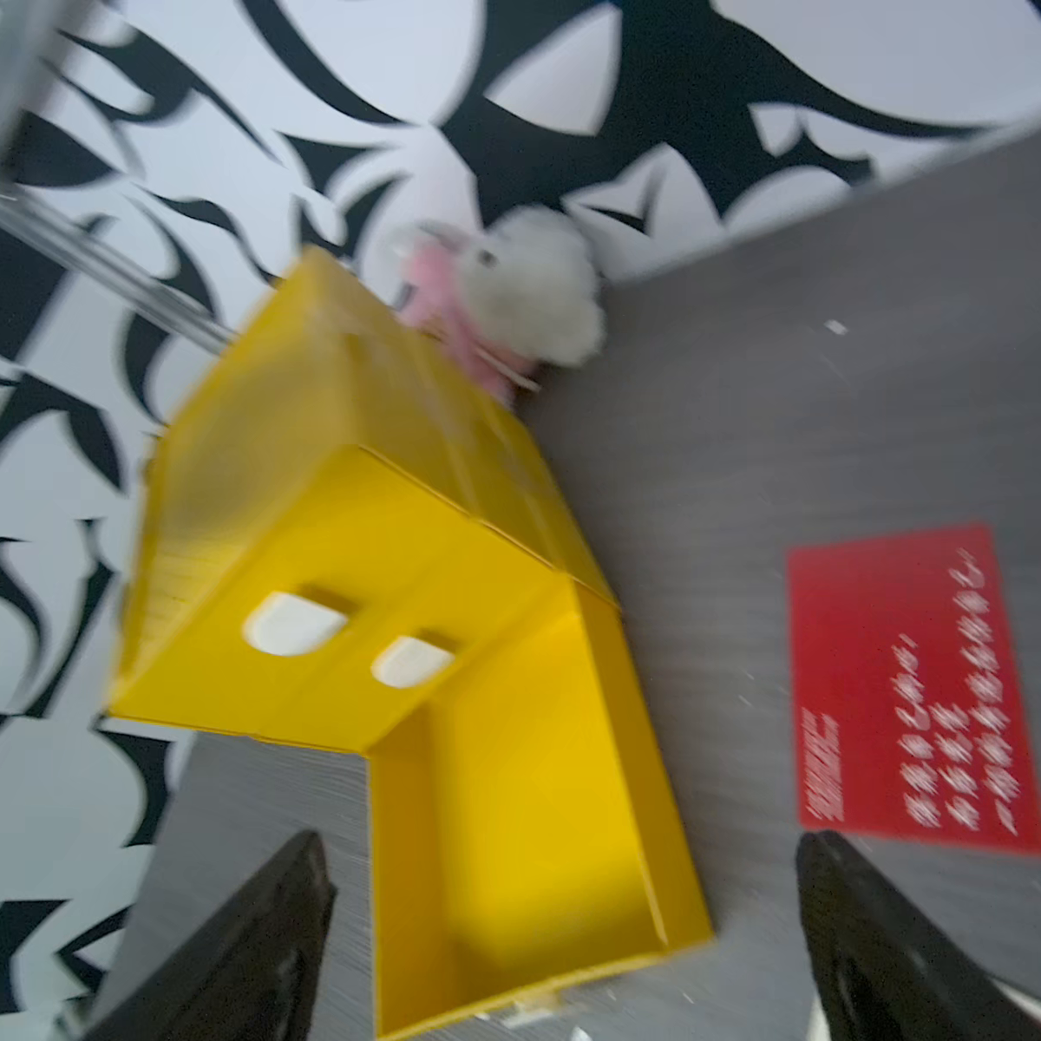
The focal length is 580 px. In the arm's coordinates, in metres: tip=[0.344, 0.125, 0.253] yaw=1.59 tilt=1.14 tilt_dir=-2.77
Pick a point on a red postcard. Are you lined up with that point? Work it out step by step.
Red postcard: at (912, 743)
Going straight down, the gripper lands at: (901, 901)
Offset right in the picture ≈ 0.020 m
Offset up in the picture ≈ 0.060 m
Picture right, in the arm's axes = (cos(yaw), sin(yaw)) = (cos(1.59), sin(1.59)) = (-0.019, 1.000)
Picture up, in the arm's axes = (-sin(yaw), cos(yaw)) = (-1.000, -0.019)
Move = offset right × picture right + offset up × picture up = 0.020 × (-0.019, 1.000) + 0.060 × (-1.000, -0.019) = (-0.060, 0.019) m
New position = tip + move = (0.344, 0.125) + (-0.060, 0.019) = (0.284, 0.144) m
Length of the move = √((-0.060)² + 0.019²) = 0.063 m
Lined up (within 0.02 m)? 0.063 ≥ 0.02, so no
